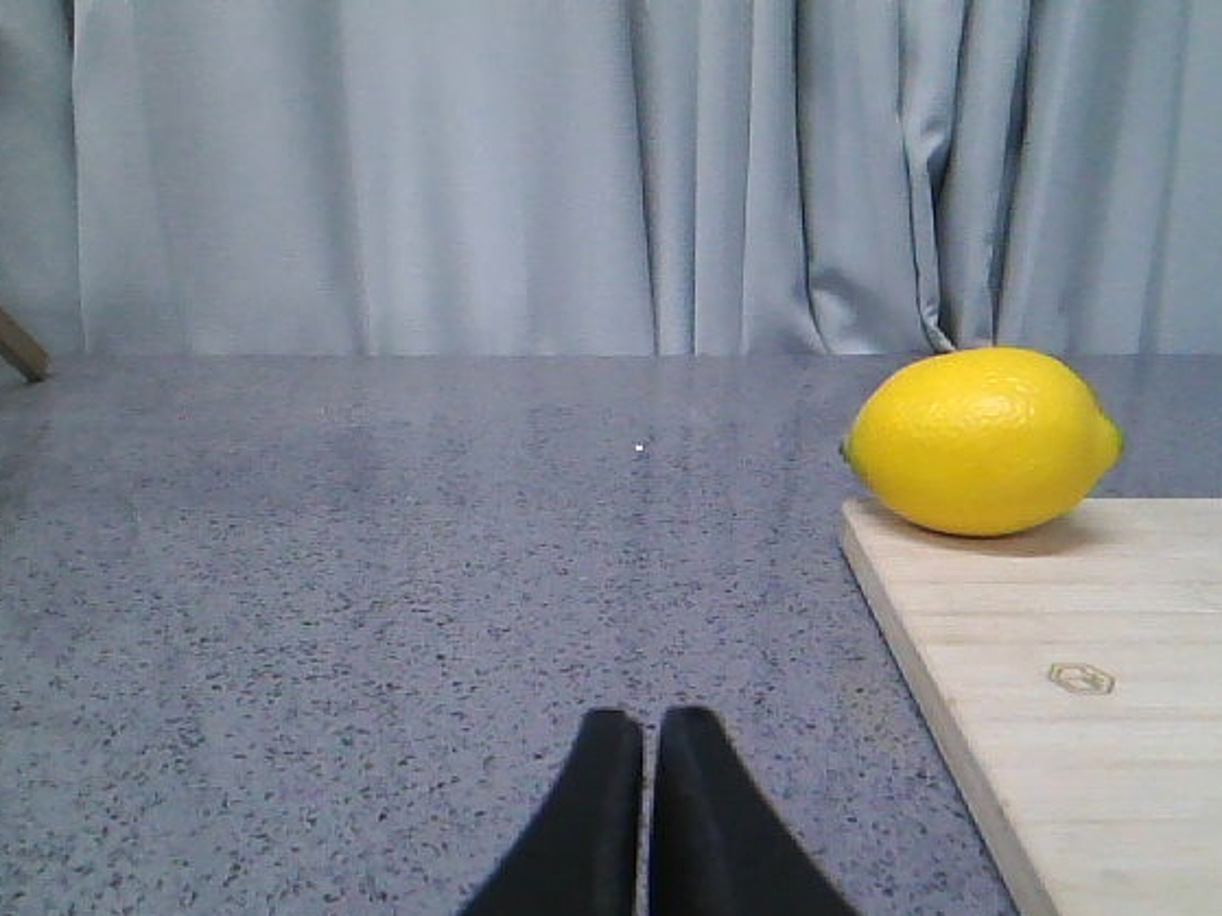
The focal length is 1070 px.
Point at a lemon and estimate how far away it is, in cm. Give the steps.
Position in the image: (982, 442)
Edge pixels: (906, 517), (1059, 364)
Apparent size = √((1059 - 906)² + (517 - 364)²) = 216 px
True size ≈ 7.3 cm
Distance from the camera = focal length · true size / apparent size = 1070 · 7.3 / 216 = 36.2 cm
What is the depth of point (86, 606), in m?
0.38
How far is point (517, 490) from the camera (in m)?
0.49
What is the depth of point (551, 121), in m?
0.68
